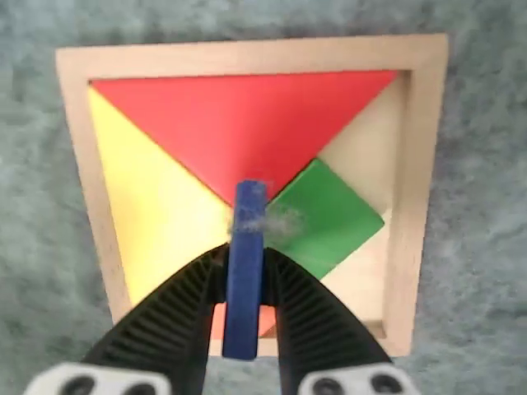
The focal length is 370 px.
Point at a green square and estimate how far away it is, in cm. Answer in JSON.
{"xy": [324, 218], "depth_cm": 13.4}
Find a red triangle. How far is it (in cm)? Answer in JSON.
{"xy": [248, 114], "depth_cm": 12.4}
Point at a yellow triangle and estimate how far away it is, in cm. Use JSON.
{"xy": [149, 206], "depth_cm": 14.1}
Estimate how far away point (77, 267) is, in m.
0.17
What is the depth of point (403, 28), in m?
0.12
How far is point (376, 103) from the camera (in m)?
0.12
